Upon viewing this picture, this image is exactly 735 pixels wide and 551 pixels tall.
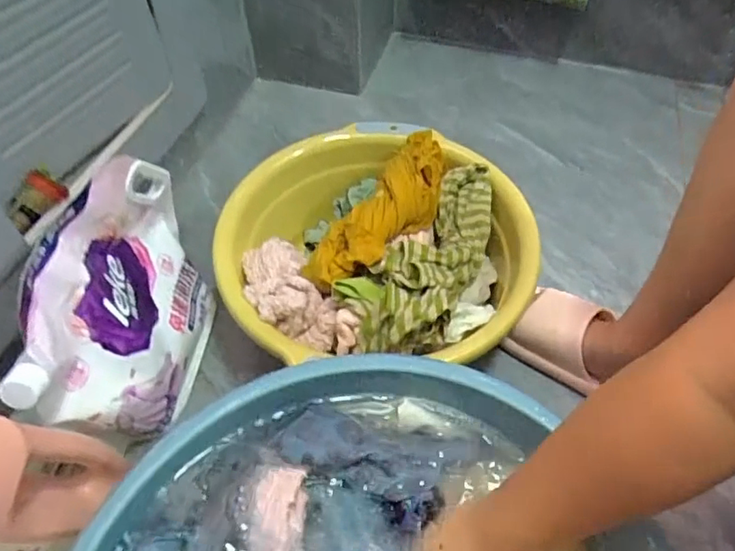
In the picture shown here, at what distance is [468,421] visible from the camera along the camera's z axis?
0.506 metres

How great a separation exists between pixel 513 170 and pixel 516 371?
363 millimetres

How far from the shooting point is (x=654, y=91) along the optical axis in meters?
1.042

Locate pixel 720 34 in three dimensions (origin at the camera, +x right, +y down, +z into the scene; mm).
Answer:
(692, -473, 1031)

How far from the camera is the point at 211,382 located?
2.224ft

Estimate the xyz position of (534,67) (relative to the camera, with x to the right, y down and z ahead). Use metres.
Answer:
(0.329, -0.409, 1.049)

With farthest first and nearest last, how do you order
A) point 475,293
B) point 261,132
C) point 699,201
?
point 261,132, point 475,293, point 699,201

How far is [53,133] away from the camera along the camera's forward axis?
890 millimetres

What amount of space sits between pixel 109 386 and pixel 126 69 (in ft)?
1.616

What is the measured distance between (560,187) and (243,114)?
24.53 inches

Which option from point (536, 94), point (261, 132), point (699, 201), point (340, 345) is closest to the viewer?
point (699, 201)

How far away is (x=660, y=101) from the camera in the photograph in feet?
3.380

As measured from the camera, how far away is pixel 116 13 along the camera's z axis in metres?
0.732

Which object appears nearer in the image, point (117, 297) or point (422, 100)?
point (117, 297)

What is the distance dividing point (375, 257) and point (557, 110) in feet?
1.913

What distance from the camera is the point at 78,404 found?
1.741ft

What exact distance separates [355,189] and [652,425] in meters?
0.501

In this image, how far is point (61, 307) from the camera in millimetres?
507

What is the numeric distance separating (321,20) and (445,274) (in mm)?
634

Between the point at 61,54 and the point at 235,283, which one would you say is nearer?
the point at 235,283

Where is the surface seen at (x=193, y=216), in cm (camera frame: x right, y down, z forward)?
(-25.5, -8.7, 81.0)

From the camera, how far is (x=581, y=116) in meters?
0.963

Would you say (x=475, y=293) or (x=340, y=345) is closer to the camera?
(x=340, y=345)
